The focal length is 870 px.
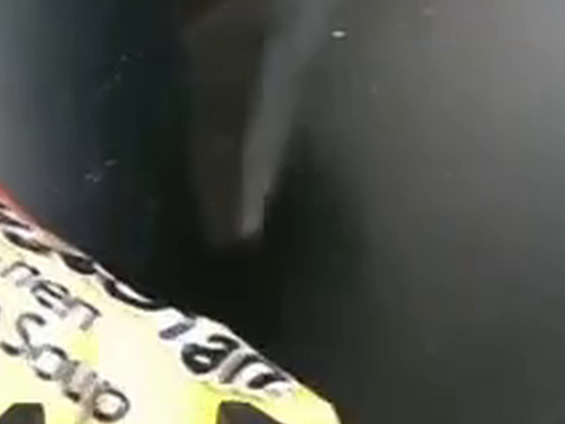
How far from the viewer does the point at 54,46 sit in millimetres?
270

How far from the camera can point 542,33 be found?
0.286 meters

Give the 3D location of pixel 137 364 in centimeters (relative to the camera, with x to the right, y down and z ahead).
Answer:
(-2.3, 2.4, 13.8)

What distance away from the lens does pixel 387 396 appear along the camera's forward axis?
0.632 ft

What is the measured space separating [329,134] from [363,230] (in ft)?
0.117

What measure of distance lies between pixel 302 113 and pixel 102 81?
2.33 inches

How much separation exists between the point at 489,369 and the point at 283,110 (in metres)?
0.072

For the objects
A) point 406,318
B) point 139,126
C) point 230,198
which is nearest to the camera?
point 230,198

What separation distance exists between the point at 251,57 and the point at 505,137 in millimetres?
95

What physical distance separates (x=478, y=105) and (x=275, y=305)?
91mm

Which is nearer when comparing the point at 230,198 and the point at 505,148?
the point at 230,198

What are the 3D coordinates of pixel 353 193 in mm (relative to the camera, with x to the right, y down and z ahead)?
(17, -4, 234)

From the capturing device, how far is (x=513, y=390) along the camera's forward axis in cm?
19.7

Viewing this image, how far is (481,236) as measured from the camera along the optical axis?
0.227 m

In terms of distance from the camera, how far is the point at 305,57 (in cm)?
18.4

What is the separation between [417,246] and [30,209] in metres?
0.097

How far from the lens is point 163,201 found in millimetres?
227

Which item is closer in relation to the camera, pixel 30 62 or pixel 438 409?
pixel 438 409

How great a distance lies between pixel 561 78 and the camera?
0.272 metres

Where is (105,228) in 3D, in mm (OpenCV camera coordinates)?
(-45, 4, 219)

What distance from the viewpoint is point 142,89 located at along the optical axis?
0.258 m

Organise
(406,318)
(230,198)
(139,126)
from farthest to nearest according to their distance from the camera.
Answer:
(139,126) > (406,318) > (230,198)
